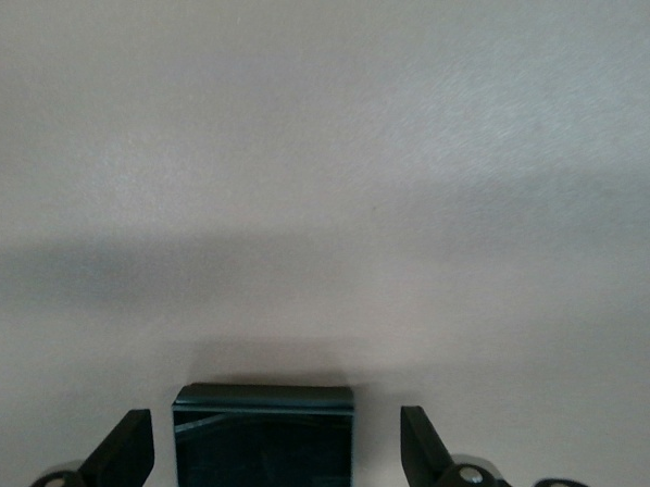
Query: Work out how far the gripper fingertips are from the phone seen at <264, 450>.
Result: 1.4 cm
